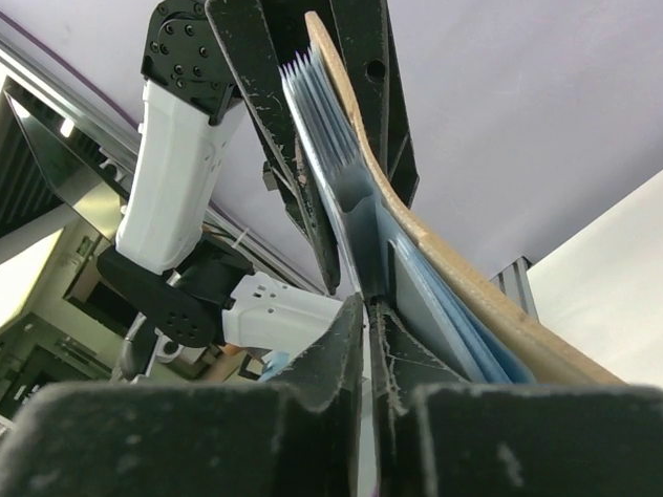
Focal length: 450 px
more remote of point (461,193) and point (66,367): Point (66,367)
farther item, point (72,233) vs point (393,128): Point (72,233)
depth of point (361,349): 10.0 centimeters
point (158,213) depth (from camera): 38.8 centimeters
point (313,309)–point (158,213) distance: 16.0 centimeters
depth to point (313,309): 43.7 centimeters
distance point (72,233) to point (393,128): 581.6 centimeters
